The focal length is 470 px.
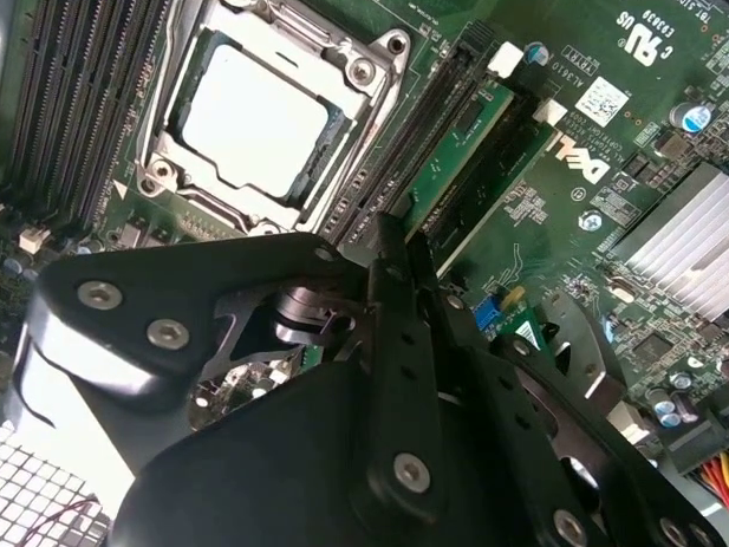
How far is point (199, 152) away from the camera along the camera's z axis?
0.17 m

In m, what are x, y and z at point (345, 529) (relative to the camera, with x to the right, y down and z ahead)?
(-0.002, 0.033, 0.061)

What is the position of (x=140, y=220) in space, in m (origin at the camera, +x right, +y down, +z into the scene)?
(-0.093, -0.022, 0.192)

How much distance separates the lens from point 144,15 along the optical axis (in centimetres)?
15.3

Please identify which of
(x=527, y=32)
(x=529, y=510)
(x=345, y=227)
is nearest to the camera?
(x=529, y=510)

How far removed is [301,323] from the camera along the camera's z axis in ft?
0.37

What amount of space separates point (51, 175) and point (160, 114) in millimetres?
59

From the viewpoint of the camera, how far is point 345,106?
0.16m

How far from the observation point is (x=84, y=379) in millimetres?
71

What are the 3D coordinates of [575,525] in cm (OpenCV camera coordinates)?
(3.1, 3.7, 6.8)

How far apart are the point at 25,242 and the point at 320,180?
12.1 cm

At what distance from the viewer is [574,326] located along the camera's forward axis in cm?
14.5

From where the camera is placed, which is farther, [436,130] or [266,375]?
[266,375]

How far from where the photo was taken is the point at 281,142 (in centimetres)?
16.4

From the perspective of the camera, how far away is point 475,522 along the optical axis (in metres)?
0.07

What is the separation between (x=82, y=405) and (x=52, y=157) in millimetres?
153

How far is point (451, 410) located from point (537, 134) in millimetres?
90

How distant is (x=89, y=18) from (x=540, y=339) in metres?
0.18

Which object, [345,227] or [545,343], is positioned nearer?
[545,343]

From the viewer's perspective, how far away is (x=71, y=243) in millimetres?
192

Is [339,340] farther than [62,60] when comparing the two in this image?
No

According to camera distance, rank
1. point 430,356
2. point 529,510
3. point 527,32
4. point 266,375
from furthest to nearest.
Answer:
point 266,375 > point 527,32 > point 430,356 > point 529,510
